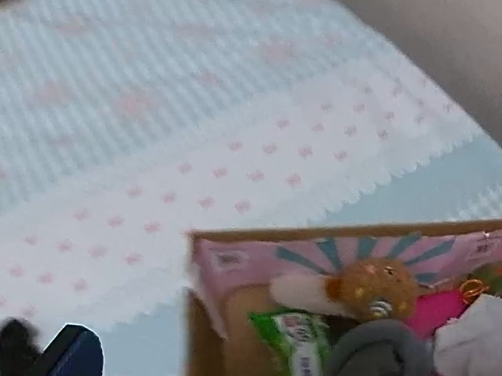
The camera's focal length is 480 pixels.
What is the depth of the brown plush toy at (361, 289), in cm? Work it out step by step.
True span ≈ 7.9 cm
Edges: (325, 289), (419, 289)
Span in pixels = 419 - 325 = 94 px
Depth = focal length × true span / span in pixels = 480 × 7.9 / 94 = 40.3 cm
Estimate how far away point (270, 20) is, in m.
0.616
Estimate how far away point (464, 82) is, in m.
0.713
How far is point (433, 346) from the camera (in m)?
0.375
